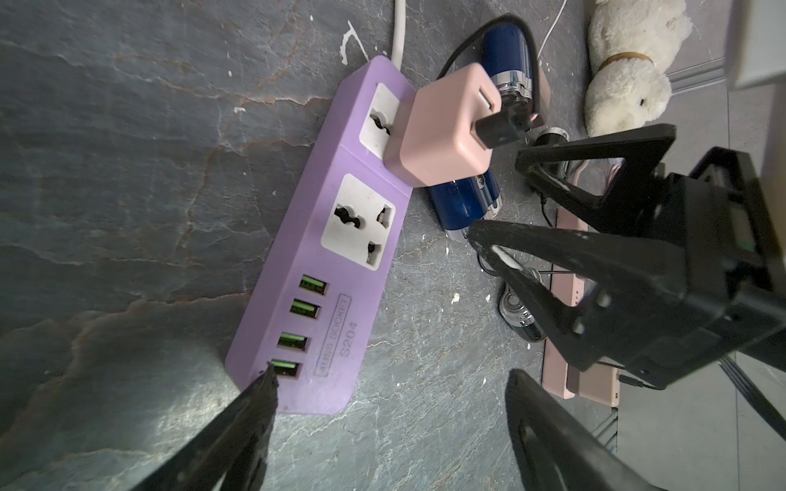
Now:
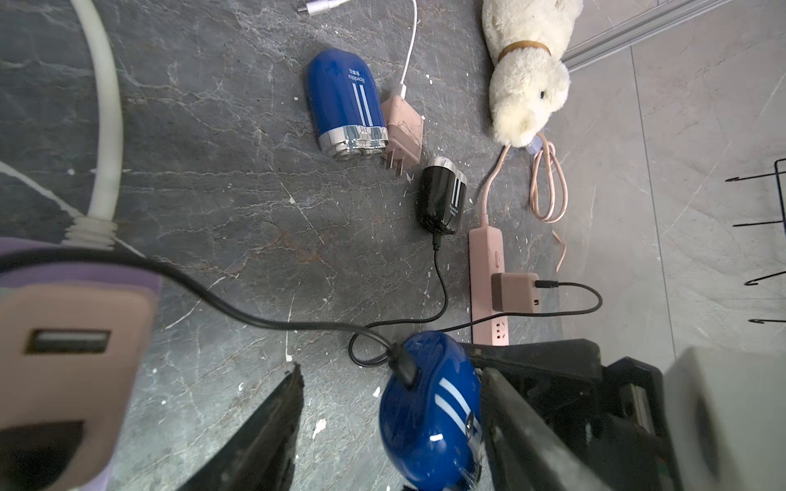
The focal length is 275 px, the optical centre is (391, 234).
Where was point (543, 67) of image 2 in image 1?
[647, 77]
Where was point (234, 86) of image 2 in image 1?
[446, 24]
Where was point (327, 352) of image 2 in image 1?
[466, 245]
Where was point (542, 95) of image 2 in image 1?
[641, 102]
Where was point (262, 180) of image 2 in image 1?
hidden
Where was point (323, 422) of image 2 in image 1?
[457, 296]
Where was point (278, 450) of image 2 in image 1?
on the gripper
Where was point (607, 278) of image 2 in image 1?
hidden
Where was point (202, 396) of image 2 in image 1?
[406, 228]
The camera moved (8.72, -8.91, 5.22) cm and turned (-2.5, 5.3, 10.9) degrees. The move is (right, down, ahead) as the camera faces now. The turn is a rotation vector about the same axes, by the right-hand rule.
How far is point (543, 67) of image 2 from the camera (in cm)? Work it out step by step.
Match in image 1: (647, 77)
Lens distortion: small, but non-square pixels can throw off triangulation
Depth by eye ≈ 38.7 cm
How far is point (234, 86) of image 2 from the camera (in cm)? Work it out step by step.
Match in image 1: (446, 24)
Lens distortion: small, but non-square pixels can throw off triangulation
Depth by eye ≈ 16.5 cm
